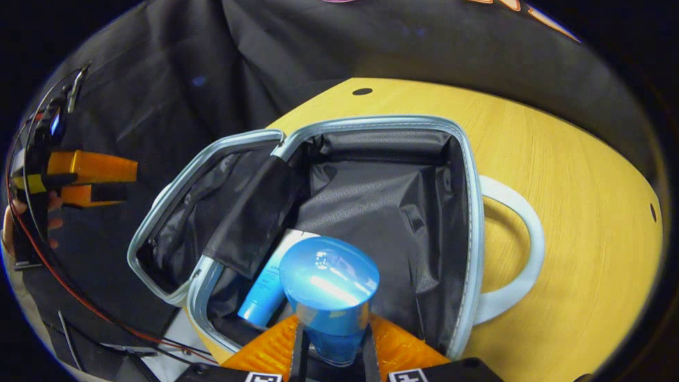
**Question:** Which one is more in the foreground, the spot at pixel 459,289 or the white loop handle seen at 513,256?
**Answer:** The spot at pixel 459,289 is closer.

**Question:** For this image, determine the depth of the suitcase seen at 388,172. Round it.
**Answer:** About 30 cm.

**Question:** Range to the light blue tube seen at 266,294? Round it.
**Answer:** About 21 cm from the camera.

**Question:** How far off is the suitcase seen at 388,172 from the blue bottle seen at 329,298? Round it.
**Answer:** Roughly 25 cm.

